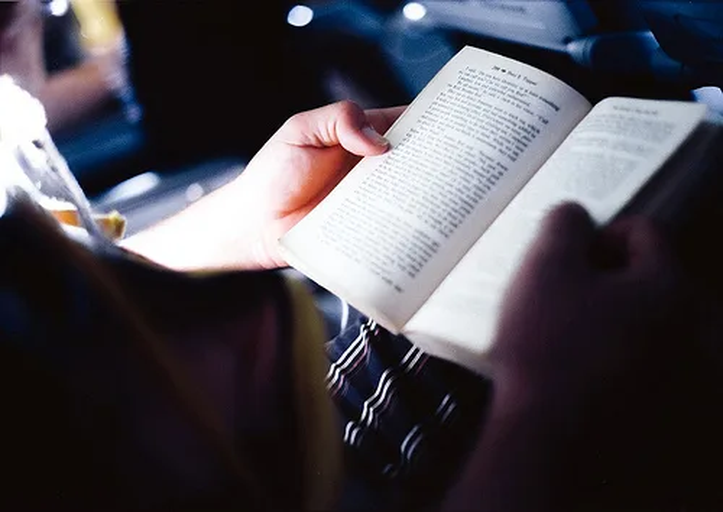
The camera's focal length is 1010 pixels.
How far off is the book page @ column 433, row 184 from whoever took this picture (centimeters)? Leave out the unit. 54.6
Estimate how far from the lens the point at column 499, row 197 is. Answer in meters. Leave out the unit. 0.535
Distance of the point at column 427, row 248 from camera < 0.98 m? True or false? True
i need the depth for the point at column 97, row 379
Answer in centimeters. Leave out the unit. 45.3
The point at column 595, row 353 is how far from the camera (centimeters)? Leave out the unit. 45.6
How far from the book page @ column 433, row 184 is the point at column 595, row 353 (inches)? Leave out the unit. 5.5
